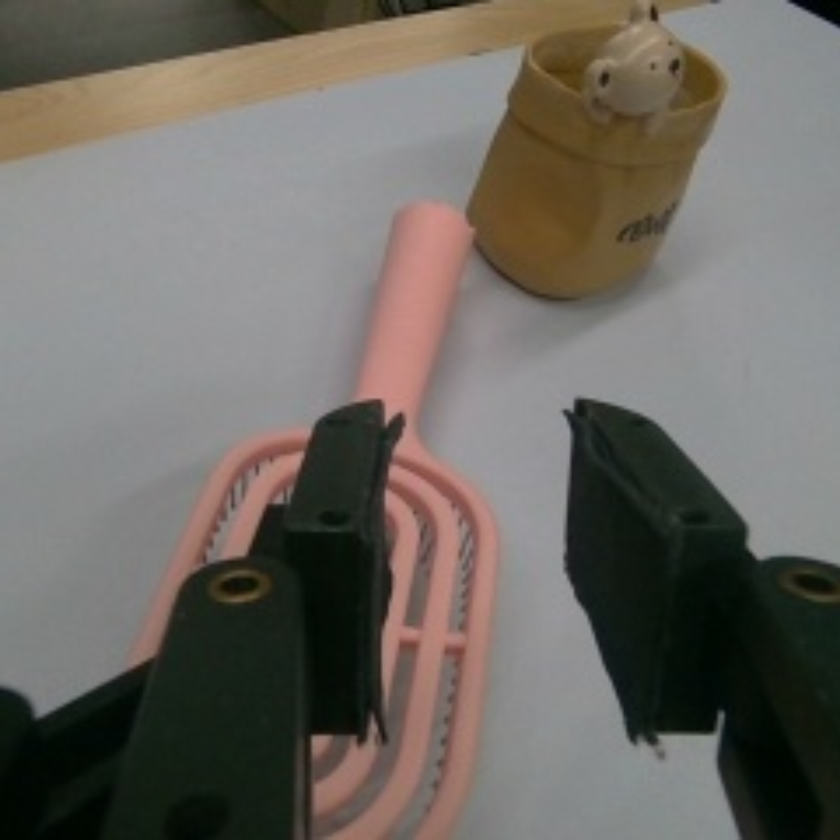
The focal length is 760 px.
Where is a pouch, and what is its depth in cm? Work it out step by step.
Position in the image: (593, 166)
Endpoints: (506, 111), (687, 187)
Size in the image = sqrt((687 - 506)^2 + (187 - 111)^2) = 196 px
True size: about 7.2 cm
Depth = focal length * true size / size in the image = 760 * 7.2 / 196 = 27.9 cm
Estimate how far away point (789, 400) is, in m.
0.281
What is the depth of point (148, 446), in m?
0.232
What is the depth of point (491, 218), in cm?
29.4
